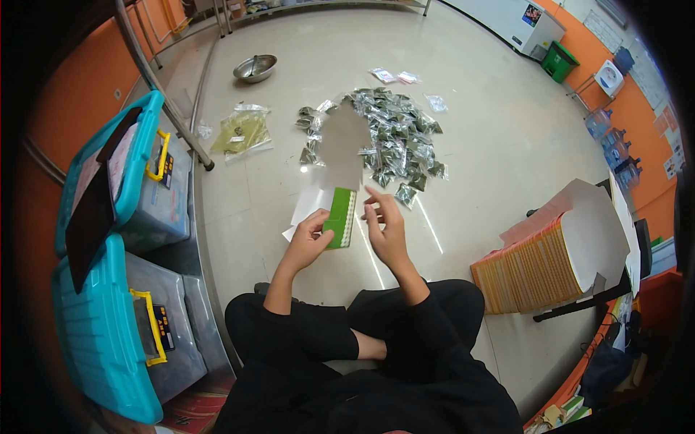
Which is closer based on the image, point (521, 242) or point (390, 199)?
point (390, 199)

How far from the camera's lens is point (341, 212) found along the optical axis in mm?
394

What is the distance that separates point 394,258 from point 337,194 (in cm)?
14.4

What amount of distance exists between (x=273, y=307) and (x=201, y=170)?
650mm

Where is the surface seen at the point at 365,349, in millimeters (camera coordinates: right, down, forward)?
(32, 300, 450)

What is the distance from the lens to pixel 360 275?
0.661m

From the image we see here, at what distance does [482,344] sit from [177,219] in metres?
0.954

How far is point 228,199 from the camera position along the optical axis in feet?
2.213

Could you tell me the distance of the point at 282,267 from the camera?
0.357 metres

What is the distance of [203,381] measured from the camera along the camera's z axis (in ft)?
1.121

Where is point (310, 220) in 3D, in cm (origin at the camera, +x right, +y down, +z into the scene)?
(-7.1, 0.1, 38.1)

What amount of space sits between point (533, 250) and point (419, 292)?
1.033 feet

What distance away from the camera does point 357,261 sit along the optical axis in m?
0.663

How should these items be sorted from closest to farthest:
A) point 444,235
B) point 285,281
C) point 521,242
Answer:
point 285,281, point 521,242, point 444,235

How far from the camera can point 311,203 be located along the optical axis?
0.561 m

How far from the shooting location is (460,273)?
646mm

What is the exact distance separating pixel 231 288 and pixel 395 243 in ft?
1.649

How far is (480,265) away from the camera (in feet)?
1.930

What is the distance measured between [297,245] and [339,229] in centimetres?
8.3

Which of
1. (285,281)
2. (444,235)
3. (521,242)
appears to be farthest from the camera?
(444,235)

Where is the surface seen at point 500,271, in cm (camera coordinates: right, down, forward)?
(41.3, 14.2, 50.3)

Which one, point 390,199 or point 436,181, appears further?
point 436,181
